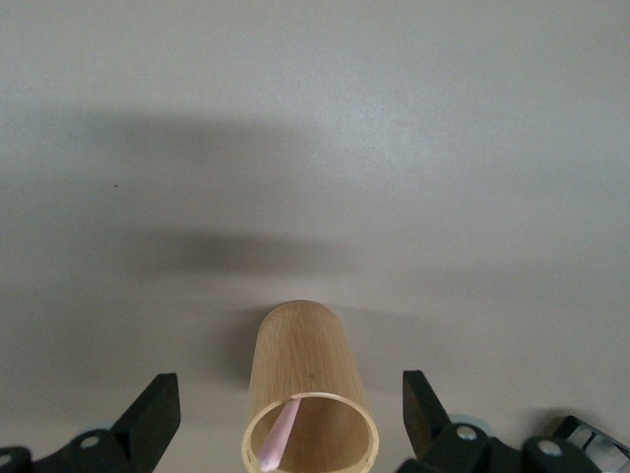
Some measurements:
The gripper's vertical error to the pale-pink chopstick located at [272, 450], expressed in its own frame, is 5.0 cm down.
Measured from the fingertips, the cylinder located at [302, 355] is 9.4 cm away.
Projected onto the approach axis, the distance from the fingertips to the pale-pink chopstick located at [272, 450] comes to 2.1 cm.
The horizontal offset in the image from the tool tip to the pale-pink chopstick located at [272, 450] is 1.2 cm left.
